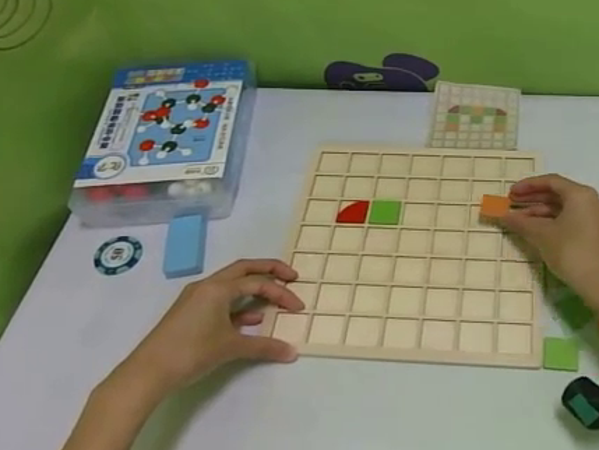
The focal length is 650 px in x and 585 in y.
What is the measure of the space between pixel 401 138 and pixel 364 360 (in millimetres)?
237

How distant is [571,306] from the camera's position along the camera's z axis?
498mm

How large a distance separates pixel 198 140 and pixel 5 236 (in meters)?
0.17

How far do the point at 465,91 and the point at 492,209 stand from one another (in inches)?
6.80

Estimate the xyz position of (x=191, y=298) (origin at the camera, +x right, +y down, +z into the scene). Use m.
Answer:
(-0.072, 0.055, 0.512)

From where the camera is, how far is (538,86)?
617 mm

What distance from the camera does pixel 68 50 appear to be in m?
0.66

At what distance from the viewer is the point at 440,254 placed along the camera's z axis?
0.55m

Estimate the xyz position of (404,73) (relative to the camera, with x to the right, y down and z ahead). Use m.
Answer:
(0.104, -0.172, 0.658)

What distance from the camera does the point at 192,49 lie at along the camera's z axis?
2.354 feet

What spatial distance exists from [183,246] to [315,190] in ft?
0.40

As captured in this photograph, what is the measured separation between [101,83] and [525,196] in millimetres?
433

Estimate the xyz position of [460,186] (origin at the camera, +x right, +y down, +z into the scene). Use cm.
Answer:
(14.4, -3.6, 58.4)

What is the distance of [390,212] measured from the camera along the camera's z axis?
588mm

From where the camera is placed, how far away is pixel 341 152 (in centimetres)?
63.8

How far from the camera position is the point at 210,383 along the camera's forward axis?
1.777ft

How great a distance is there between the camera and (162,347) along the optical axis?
48.8 centimetres
